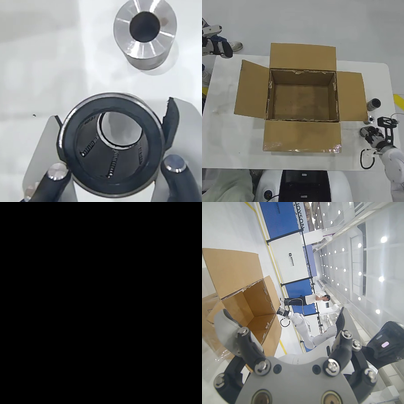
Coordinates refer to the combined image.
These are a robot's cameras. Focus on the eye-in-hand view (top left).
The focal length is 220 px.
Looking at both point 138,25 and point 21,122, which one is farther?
point 21,122

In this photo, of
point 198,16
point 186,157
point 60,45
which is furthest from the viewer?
point 60,45

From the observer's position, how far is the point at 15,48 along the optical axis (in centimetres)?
20.8

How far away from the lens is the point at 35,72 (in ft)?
0.664

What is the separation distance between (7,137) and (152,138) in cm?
16.5

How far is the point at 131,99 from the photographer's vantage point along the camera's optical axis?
0.317 feet

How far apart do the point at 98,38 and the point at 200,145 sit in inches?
5.21

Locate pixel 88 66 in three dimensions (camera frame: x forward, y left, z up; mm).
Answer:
(190, 12, 29)

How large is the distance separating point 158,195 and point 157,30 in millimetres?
93

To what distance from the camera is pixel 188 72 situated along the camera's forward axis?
16.8 centimetres

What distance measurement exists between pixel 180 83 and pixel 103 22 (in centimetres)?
8.2

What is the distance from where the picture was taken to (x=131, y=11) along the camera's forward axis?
0.427 ft

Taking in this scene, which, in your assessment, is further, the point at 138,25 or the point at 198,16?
the point at 198,16

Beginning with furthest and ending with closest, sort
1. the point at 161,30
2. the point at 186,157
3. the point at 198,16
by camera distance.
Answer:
1. the point at 198,16
2. the point at 161,30
3. the point at 186,157

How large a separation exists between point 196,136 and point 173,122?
0.042ft

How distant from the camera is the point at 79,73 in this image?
192mm

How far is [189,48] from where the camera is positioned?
16.8 cm

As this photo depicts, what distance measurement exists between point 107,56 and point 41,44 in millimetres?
61

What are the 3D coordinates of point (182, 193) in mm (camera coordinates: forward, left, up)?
(71, -28, -33)

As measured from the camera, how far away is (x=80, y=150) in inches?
3.93

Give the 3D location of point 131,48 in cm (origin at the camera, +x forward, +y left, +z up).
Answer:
(13.0, -1.7, 3.1)

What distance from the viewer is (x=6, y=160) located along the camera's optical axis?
0.211m

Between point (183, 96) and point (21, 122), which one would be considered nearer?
point (183, 96)
